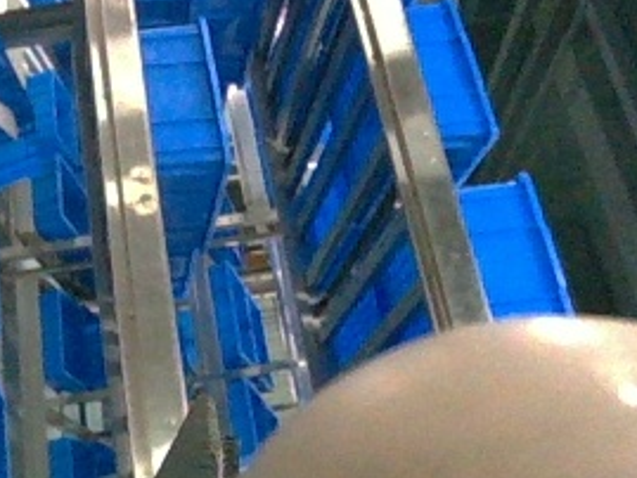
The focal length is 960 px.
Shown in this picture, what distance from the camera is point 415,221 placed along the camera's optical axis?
1850 mm

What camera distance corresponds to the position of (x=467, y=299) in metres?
1.785

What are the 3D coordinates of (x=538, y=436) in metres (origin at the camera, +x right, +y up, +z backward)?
(0.016, -0.015, -0.075)

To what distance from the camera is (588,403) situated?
7.6 centimetres

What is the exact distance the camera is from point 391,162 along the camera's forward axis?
1.915 m

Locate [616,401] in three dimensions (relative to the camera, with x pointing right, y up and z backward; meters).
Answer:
(0.023, -0.012, -0.077)

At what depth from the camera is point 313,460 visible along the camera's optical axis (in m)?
0.080

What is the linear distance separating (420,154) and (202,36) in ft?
1.686

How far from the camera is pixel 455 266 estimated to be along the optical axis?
1.810 metres

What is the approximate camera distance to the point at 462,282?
1799 millimetres

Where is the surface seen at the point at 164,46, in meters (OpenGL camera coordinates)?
(-0.321, 0.404, -1.950)

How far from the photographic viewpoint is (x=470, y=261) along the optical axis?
1.819 metres

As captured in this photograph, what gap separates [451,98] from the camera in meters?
2.028
